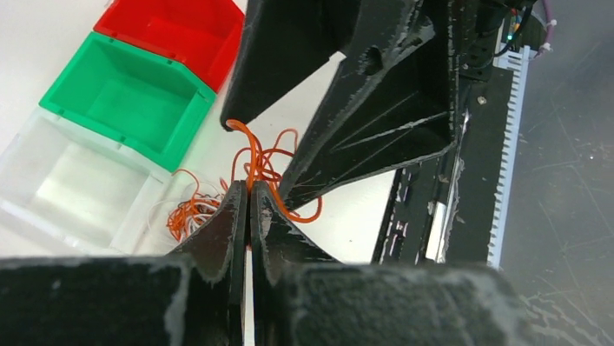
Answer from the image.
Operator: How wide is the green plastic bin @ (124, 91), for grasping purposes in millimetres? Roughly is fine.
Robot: roughly 118 mm
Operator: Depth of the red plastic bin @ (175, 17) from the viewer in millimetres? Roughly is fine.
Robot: 575 mm.
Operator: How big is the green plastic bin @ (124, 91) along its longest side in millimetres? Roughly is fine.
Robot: 184 mm, roughly.
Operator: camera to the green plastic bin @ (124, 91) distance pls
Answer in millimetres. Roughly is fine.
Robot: Somewhere near 542 mm.
